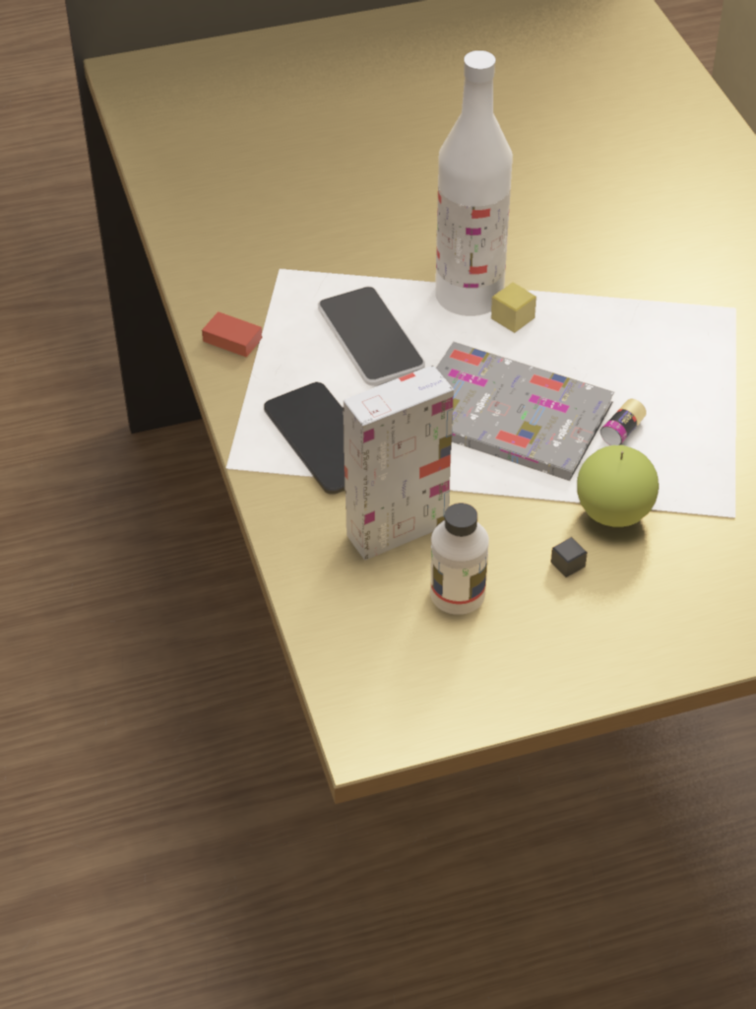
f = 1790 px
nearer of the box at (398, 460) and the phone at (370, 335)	The box
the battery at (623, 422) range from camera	1.81 m
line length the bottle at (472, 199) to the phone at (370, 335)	0.19 m
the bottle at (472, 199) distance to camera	1.84 m
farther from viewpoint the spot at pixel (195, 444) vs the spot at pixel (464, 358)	The spot at pixel (195, 444)
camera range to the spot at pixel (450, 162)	1.83 m
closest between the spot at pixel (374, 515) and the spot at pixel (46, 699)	The spot at pixel (374, 515)
